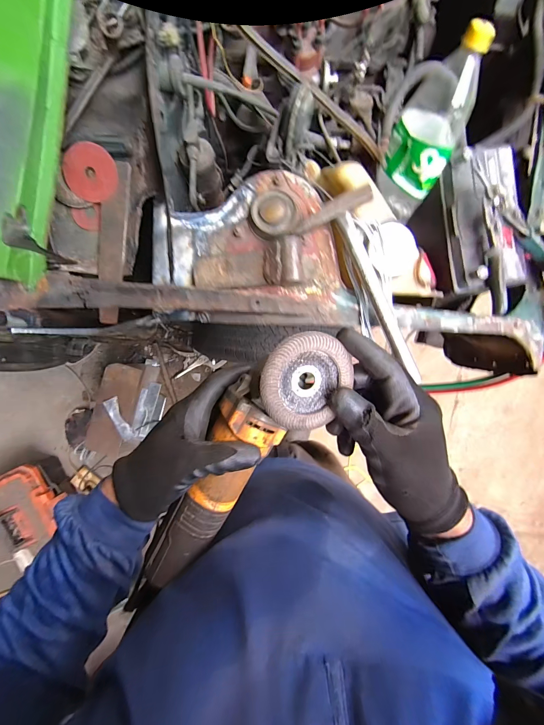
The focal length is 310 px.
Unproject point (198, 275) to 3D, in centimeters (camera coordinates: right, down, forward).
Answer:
(-10.6, -12.6, 44.9)

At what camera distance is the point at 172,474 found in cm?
27.1

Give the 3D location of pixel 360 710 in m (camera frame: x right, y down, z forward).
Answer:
(0.048, 0.190, 0.168)

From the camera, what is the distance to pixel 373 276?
0.436 metres

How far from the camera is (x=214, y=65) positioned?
1.987 ft

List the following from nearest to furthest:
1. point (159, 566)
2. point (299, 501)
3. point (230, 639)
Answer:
point (230, 639) < point (159, 566) < point (299, 501)

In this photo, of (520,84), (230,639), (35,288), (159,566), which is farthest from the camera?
(520,84)

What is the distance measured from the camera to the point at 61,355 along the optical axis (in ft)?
2.536

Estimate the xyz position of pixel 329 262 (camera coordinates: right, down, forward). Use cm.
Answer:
(8.6, -14.8, 45.7)

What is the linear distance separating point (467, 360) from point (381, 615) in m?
0.661

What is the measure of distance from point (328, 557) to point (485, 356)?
582 mm

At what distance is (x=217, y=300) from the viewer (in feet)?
1.414

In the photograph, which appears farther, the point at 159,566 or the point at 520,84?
the point at 520,84

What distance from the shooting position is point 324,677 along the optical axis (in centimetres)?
18.6

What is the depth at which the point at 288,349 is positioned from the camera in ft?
0.803

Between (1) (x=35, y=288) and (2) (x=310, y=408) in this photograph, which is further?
(1) (x=35, y=288)

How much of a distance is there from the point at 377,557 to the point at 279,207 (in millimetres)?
438

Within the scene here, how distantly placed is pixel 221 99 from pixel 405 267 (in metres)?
0.577

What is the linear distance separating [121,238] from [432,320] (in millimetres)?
512

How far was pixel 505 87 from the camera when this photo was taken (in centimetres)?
60.4

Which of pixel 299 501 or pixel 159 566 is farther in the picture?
pixel 299 501

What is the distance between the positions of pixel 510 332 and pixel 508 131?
0.399 m

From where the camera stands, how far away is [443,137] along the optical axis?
1.514ft
